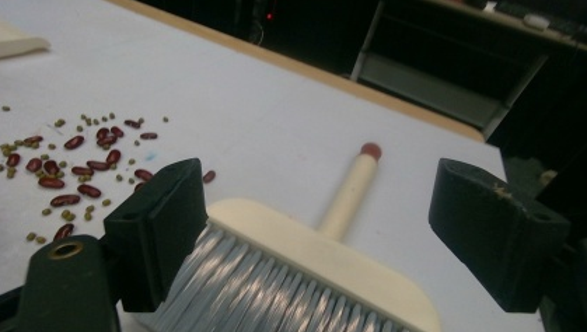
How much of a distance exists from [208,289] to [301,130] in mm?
213

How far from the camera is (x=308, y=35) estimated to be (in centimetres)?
178.8

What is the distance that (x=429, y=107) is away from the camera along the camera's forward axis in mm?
1712

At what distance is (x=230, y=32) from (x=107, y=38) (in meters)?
1.487

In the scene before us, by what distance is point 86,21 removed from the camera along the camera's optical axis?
442 mm

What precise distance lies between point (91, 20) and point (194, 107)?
270 mm

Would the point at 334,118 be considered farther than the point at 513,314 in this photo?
Yes

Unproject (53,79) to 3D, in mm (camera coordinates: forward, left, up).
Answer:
(318, 251, 91)

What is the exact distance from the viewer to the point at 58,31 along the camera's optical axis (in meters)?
0.400

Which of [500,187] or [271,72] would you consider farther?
[271,72]

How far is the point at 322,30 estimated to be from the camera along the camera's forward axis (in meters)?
1.719

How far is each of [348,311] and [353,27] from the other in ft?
5.465

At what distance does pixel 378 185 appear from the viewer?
11.79 inches

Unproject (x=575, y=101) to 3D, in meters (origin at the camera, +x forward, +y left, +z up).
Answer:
(1.401, -1.304, 0.299)

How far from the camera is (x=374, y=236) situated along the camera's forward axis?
249mm

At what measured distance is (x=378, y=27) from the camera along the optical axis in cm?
153.5

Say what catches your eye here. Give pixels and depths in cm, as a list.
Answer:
- red-tipped handle (370, 150): 32.0 cm

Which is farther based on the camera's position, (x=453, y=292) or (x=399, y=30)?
(x=399, y=30)
